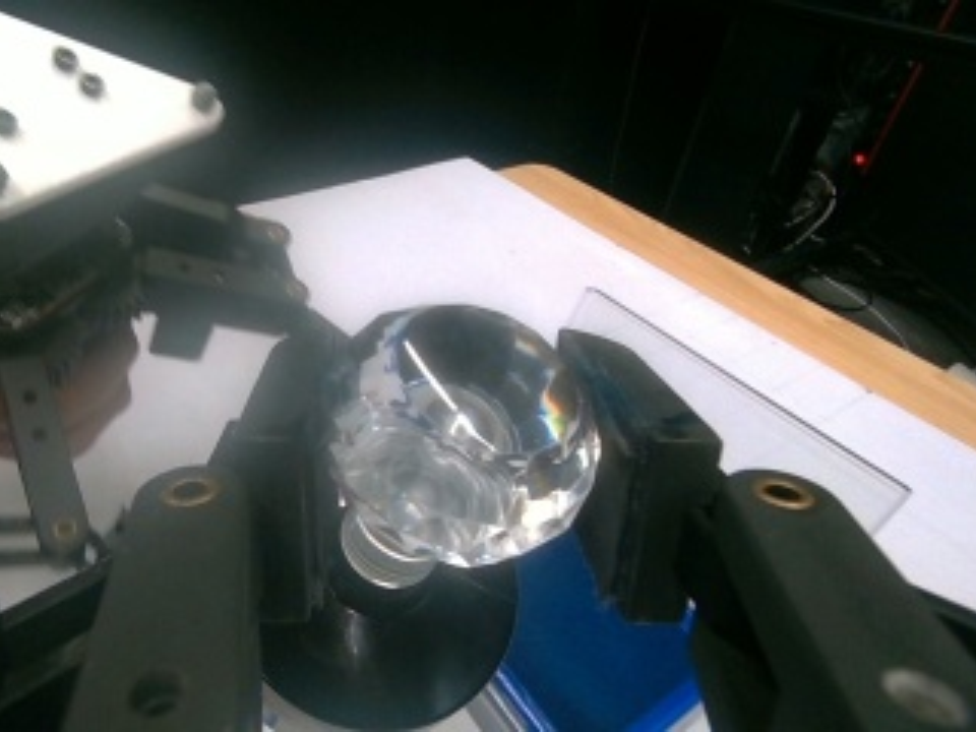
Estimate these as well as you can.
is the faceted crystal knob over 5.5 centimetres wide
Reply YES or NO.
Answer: NO
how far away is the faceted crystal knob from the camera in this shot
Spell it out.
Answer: eight centimetres
